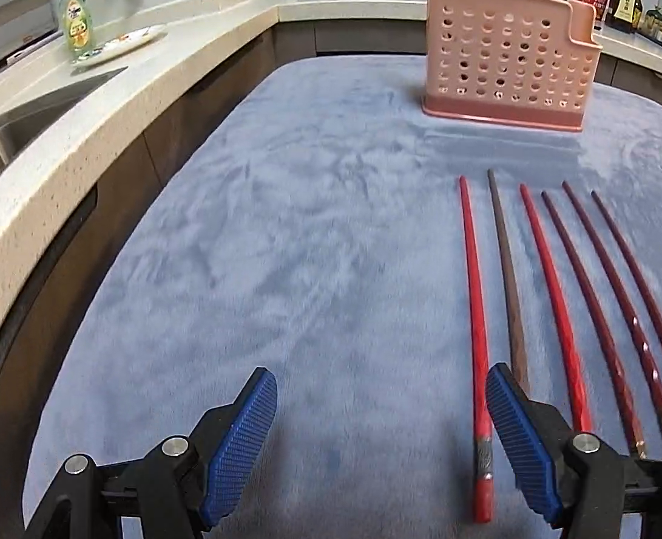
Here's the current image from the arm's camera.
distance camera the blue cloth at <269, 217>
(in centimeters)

26.2 centimetres.

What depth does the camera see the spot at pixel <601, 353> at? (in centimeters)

16.2 centimetres.

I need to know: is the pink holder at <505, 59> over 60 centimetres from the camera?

No.

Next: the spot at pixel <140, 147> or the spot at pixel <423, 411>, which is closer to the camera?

The spot at pixel <423, 411>.

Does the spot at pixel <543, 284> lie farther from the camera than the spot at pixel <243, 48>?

No.

